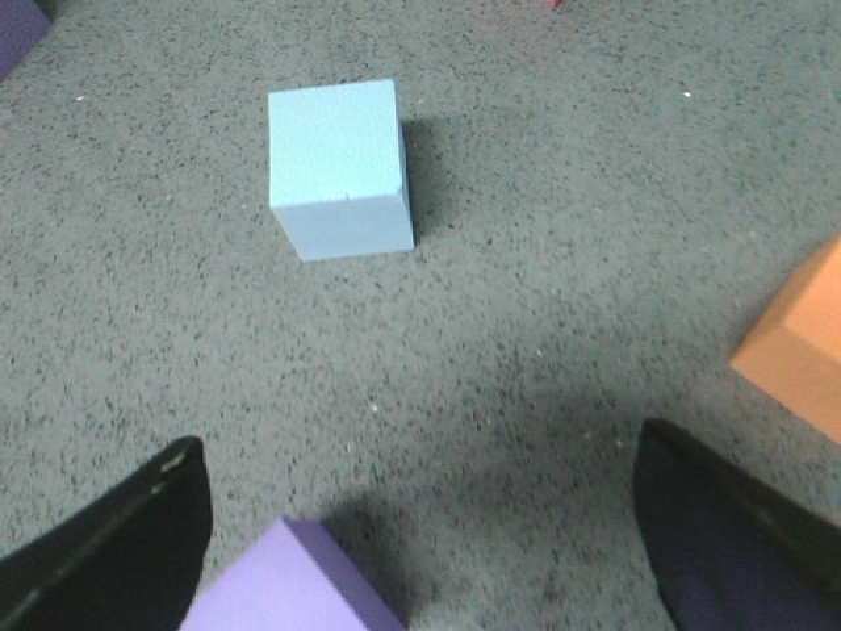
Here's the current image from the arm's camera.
If the matte purple cube at <293, 581> were packed so it is in the same image column as the orange cube at <790, 355>, would that mean pushing it right?
Options: yes | no
-> yes
With a gradient filter shading the lower part of the frame, which of the matte purple cube at <293, 581> or the orange cube at <790, 355> receives heavier shading?
Options: the orange cube | the matte purple cube
-> the matte purple cube
If a horizontal line swept down the image from its top edge, which would it touch first, the matte purple cube at <293, 581> or the orange cube at <790, 355>?
Options: the matte purple cube | the orange cube
-> the orange cube
If one sentence says the orange cube at <790, 355> is not left of centre and another says the orange cube at <790, 355> is not right of centre, which sentence is wrong, the second or the first?
Options: the first | the second
-> the second
If you kept only the pixel columns with index above width / 2, would the matte purple cube at <293, 581> still be visible?
Options: no | yes
-> no
